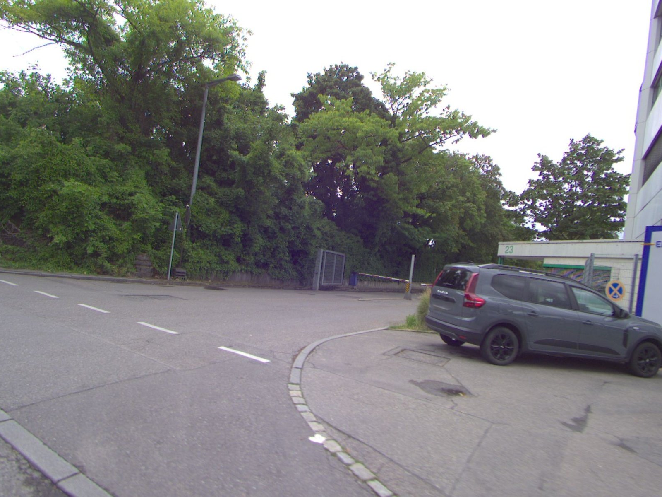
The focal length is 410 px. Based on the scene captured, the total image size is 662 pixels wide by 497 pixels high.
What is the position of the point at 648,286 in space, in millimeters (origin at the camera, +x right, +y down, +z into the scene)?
(7667, 890, 10132)

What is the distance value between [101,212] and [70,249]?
5.64 ft

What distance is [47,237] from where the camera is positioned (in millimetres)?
13491

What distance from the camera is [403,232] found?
3426 cm

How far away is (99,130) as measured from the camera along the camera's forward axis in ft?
52.5

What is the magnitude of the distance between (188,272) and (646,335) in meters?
14.7

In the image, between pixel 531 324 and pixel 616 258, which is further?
pixel 616 258

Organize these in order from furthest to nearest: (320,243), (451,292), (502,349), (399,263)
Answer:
(399,263) → (320,243) → (451,292) → (502,349)

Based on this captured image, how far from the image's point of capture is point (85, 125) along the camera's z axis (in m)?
15.8

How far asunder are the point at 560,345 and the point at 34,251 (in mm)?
14965

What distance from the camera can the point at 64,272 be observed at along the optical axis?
42.1 ft

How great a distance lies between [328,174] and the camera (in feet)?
95.8

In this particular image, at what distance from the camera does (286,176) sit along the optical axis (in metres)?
19.2

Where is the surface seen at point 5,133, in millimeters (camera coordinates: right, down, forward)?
(-11016, -3723, 13507)

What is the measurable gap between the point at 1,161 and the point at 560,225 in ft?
107

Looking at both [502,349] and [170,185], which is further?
[170,185]

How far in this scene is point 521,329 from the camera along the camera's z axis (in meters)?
7.02

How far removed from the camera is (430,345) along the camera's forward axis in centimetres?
819

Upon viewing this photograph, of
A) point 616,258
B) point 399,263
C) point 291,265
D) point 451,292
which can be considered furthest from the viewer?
point 399,263

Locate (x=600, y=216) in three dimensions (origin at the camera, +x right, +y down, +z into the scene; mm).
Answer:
(20361, -2331, 31782)

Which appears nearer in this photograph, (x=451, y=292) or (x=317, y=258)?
(x=451, y=292)

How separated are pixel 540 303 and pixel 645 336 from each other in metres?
1.99

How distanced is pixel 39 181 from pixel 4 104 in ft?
13.2
